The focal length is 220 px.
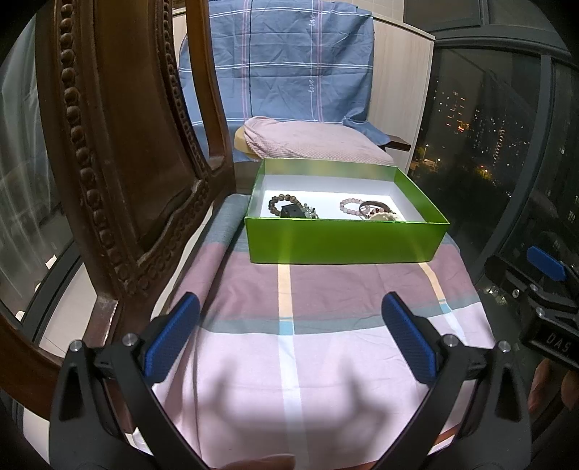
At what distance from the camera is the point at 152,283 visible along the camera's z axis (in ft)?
0.503

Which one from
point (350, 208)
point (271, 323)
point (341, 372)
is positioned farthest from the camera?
point (350, 208)

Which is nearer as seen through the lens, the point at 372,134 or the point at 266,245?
the point at 266,245

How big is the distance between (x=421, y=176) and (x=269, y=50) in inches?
41.57

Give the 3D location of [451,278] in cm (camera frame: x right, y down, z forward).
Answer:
(24.1, 7.2, 26.0)

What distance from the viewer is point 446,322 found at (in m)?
0.206

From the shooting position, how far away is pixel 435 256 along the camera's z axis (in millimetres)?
295

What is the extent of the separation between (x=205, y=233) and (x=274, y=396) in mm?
217

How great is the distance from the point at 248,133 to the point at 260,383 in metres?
0.486

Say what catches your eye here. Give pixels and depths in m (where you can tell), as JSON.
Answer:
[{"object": "green box", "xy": [344, 240], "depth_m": 0.260}, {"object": "brown bead bracelet", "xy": [284, 202]}, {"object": "dark bangle", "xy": [377, 205]}, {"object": "pink bead bracelet", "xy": [349, 206]}]

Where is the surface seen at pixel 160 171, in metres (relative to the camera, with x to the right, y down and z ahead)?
(-0.120, -0.054, 0.177)

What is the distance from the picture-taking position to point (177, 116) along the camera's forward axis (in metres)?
0.192

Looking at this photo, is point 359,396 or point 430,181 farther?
point 430,181

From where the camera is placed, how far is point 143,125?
145 mm

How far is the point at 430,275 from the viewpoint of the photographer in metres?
0.266

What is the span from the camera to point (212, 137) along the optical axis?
0.314 metres

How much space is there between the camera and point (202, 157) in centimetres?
25.7

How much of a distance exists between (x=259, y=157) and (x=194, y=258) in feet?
1.035
